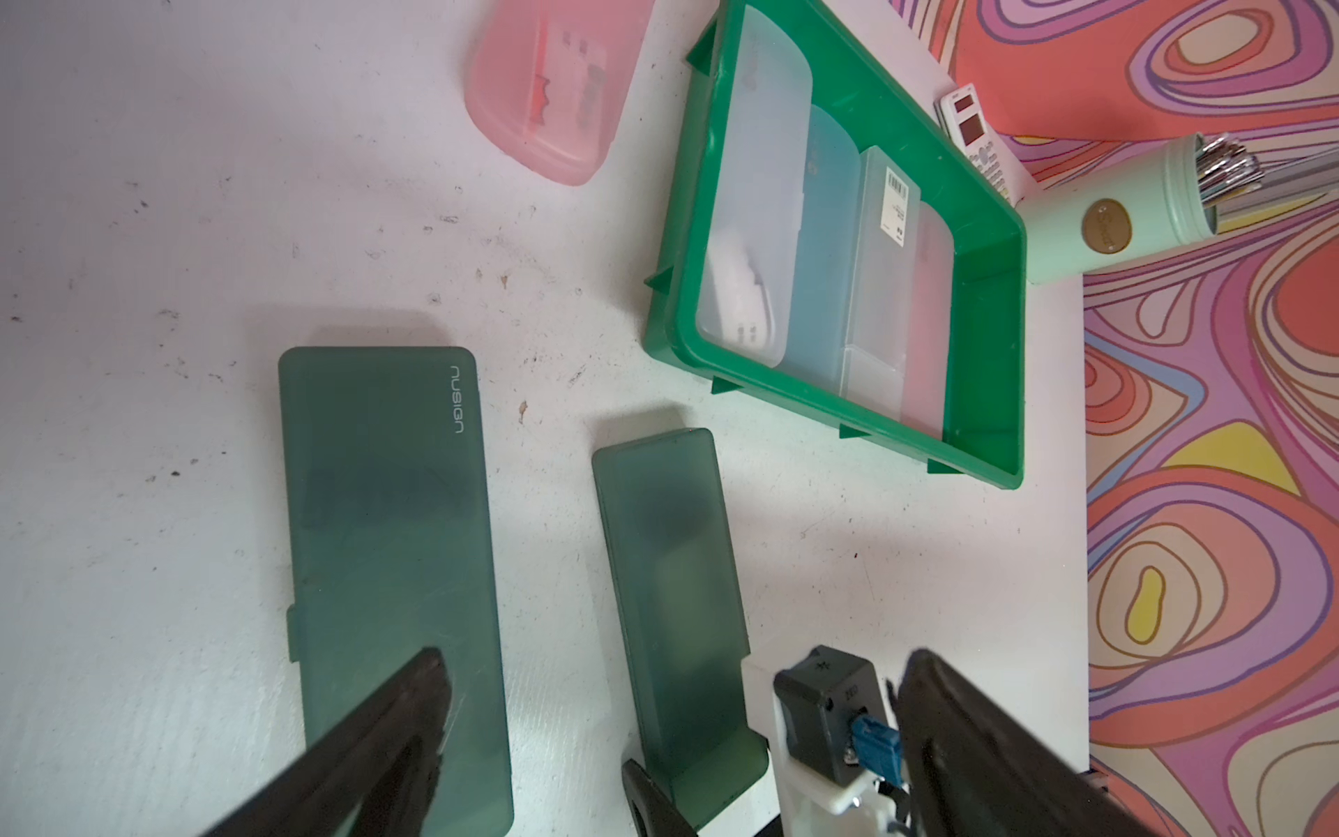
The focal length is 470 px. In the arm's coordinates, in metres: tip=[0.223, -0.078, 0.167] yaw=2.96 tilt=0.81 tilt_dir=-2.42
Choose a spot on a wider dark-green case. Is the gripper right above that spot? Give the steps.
Wider dark-green case: pixel (391, 543)
Spot straight below the gripper: (491, 562)
Offset right in the picture ≈ -0.044 m
Offset up in the picture ≈ 0.013 m
Picture right, in the arm's axes = (cos(yaw), sin(yaw)) = (cos(2.96), sin(2.96)) = (-0.984, 0.181)
Picture up, in the arm's axes = (-sin(yaw), cos(yaw)) = (-0.181, -0.984)
Move = offset right * picture right + offset up * picture up = -0.044 * (-0.984, 0.181) + 0.013 * (-0.181, -0.984) = (0.041, -0.021) m
New position = tip + move = (0.223, -0.078) + (0.041, -0.021) = (0.264, -0.099) m
Distance to move = sqrt(0.041^2 + (-0.021)^2) = 0.046 m
Lined up (within 0.02 m)? 0.046 >= 0.02, so no
